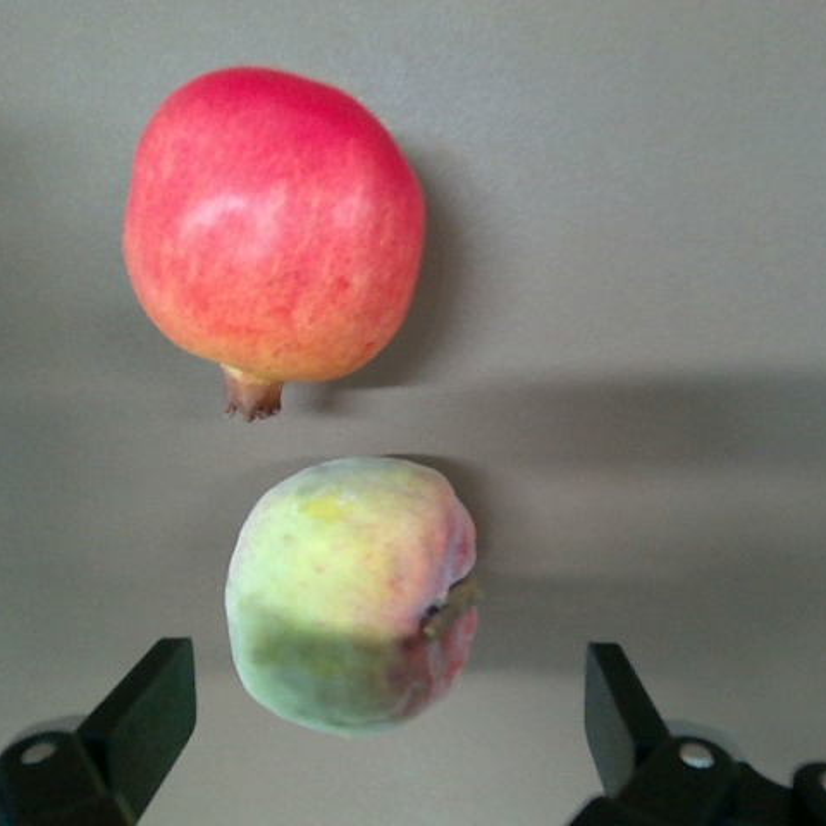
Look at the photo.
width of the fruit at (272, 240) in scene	7.1 cm.
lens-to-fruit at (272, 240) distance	14.3 cm.
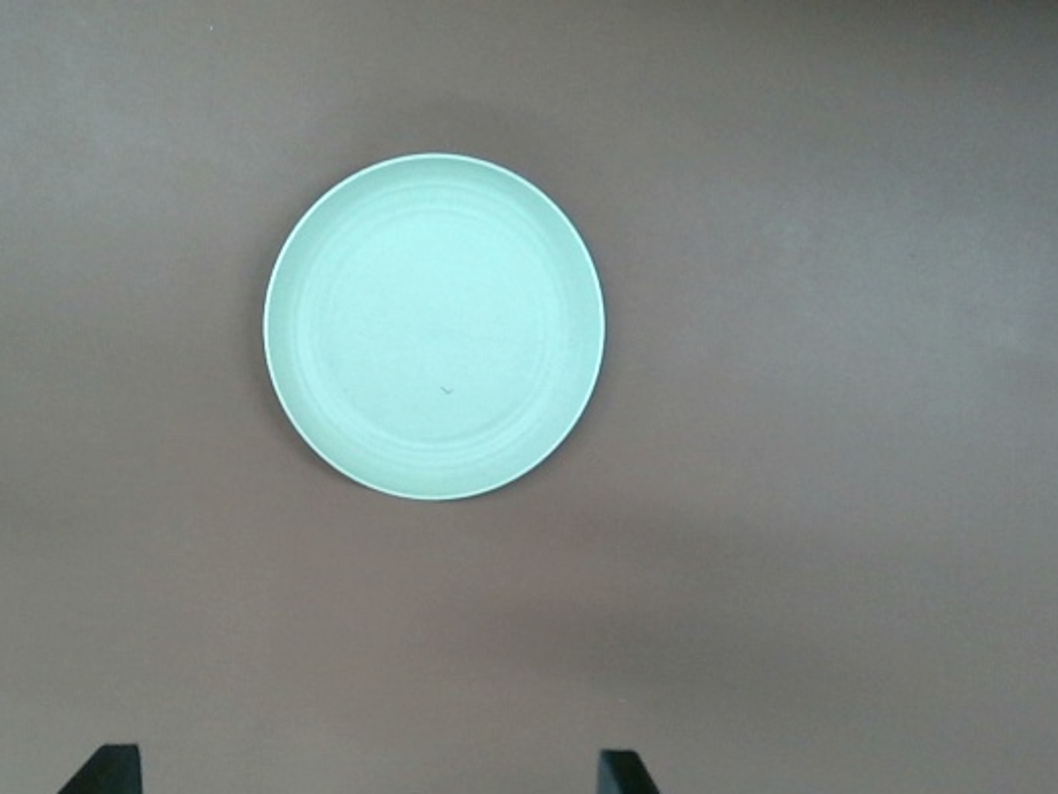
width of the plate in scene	22.5 cm.
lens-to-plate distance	52.4 cm.
